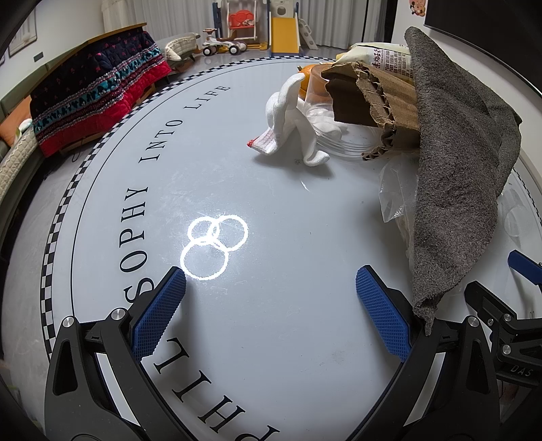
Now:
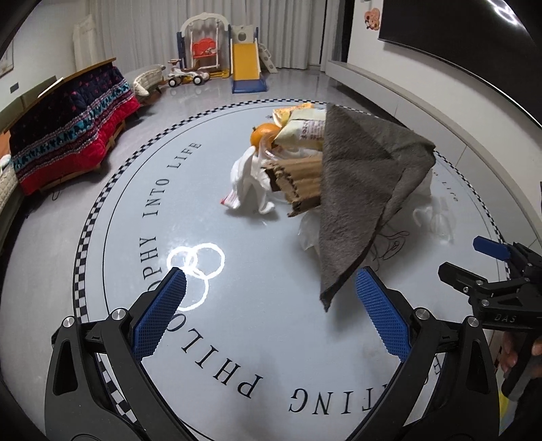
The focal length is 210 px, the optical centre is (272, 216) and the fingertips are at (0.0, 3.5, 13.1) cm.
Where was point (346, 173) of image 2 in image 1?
[452, 107]
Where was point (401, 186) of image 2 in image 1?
[504, 152]
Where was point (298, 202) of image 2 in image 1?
[392, 127]
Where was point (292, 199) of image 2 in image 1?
[384, 119]
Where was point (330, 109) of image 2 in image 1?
[415, 32]
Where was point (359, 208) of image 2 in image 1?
[477, 162]
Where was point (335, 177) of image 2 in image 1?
[442, 107]
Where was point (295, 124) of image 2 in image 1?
[363, 50]
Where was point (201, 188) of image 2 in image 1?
[223, 129]
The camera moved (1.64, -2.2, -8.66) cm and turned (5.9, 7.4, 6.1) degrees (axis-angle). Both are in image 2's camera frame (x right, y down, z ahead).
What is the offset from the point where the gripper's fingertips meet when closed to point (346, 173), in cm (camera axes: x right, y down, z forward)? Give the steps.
In image 1: (452, 107)
Lens distortion: too large to triangulate
Depth ≈ 17.4 cm
Right of the camera ≈ 6.5 cm
Down from the camera ≈ -3.8 cm
Offset = (right, down, depth) - fingertips = (6.5, -3.8, 17.4) - (0.0, 3.5, 13.1) = (6.5, -7.3, 4.3) cm
If I closed now, would that point be between the fingertips? no
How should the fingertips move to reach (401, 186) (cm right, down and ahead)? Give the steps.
In image 1: (504, 152)
Lens distortion: too large to triangulate
Depth ≈ 17.9 cm
Right of the camera ≈ 12.8 cm
Down from the camera ≈ -3.0 cm
Offset = (right, down, depth) - fingertips = (12.8, -3.0, 17.9) - (0.0, 3.5, 13.1) = (12.8, -6.5, 4.8) cm
If I closed now, would that point be between the fingertips? no
